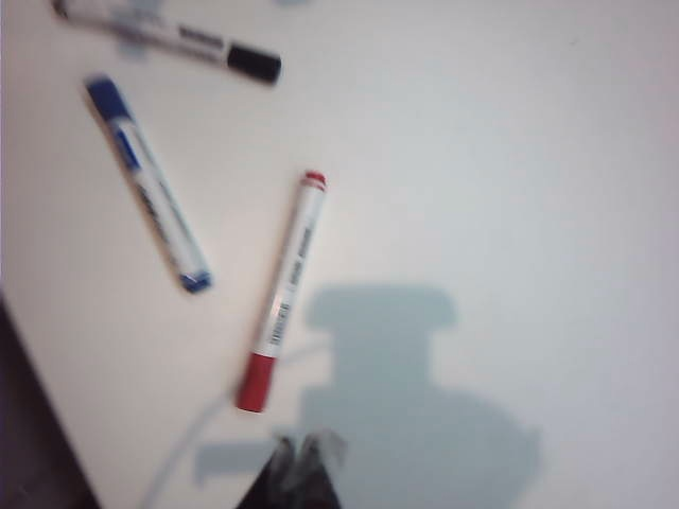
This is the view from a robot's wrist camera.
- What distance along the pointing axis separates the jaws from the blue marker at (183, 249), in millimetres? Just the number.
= 176
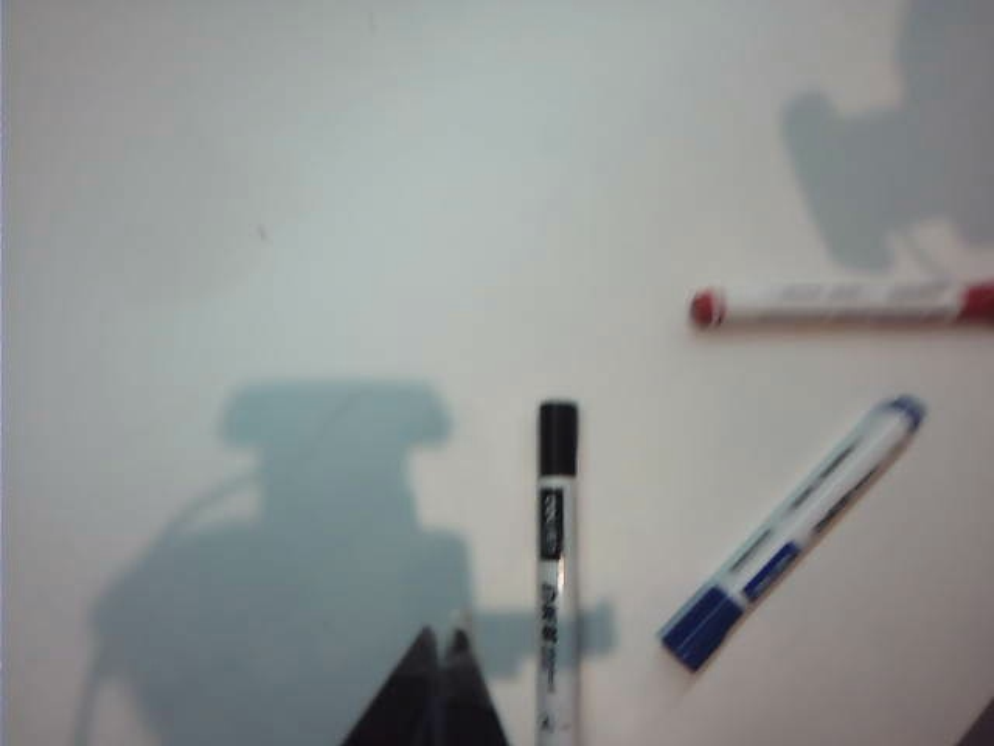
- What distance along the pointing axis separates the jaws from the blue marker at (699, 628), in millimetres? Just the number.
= 128
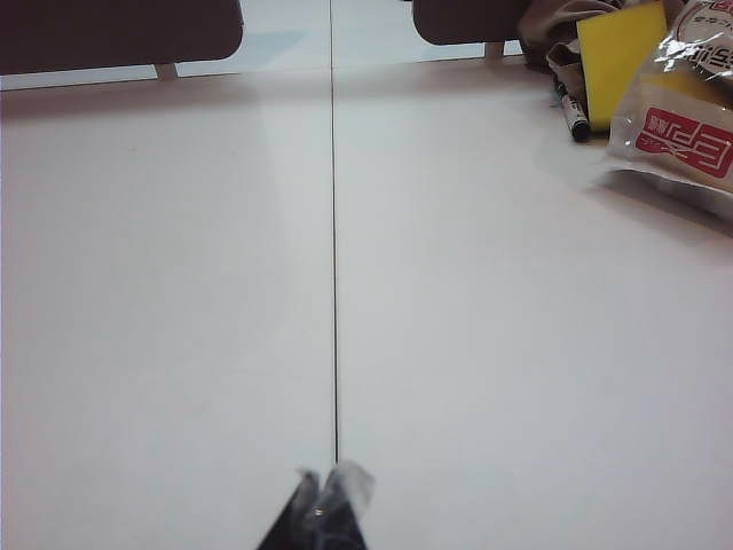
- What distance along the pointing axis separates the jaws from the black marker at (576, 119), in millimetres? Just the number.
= 408
